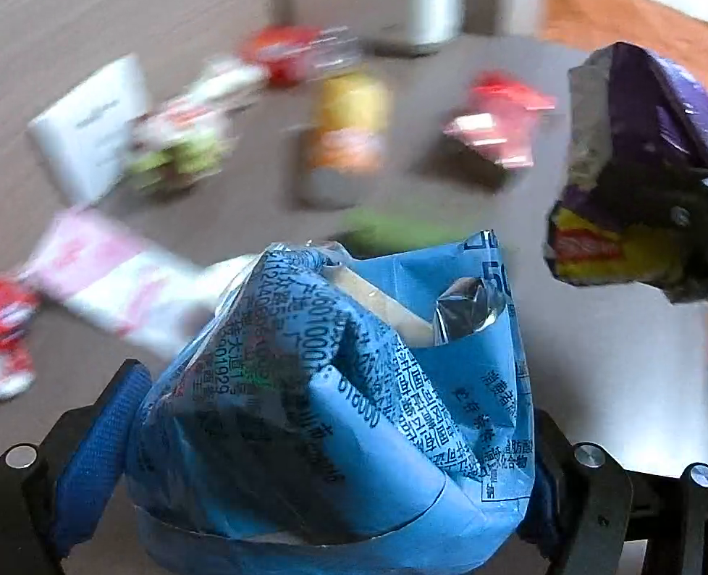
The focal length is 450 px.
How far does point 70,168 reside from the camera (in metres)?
0.260

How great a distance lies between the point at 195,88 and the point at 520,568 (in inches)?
15.72

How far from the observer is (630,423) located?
0.632ft

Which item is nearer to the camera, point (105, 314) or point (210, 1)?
point (105, 314)

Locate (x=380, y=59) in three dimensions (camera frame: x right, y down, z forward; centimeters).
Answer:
(3.2, -23.3, 41.5)

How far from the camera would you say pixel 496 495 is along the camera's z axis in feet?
0.223

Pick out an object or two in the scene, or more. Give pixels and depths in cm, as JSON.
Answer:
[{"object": "purple bag", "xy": [648, 152], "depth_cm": 10.5}, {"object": "red snack bag", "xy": [495, 117], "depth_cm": 28.0}, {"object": "pink pouch", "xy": [113, 276], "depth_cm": 23.5}, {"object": "green-white crumpled wrapper", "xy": [177, 145], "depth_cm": 25.3}, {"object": "green bar", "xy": [394, 224], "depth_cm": 24.1}, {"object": "crumpled blue wrapper", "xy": [336, 399], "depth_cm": 5.7}]

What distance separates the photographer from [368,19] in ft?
1.288

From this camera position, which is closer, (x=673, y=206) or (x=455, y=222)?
(x=673, y=206)

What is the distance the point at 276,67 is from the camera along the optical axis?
36.1 cm

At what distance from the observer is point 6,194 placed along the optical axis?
0.224 meters

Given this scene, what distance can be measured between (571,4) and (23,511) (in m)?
1.726

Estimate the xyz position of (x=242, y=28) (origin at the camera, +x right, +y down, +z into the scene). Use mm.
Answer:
(-105, -255, 377)

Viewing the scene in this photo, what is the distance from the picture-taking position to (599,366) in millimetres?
213

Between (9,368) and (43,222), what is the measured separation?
4.78 inches

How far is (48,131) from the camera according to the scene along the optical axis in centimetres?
23.2

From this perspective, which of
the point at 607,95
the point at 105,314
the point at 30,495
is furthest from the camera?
the point at 105,314
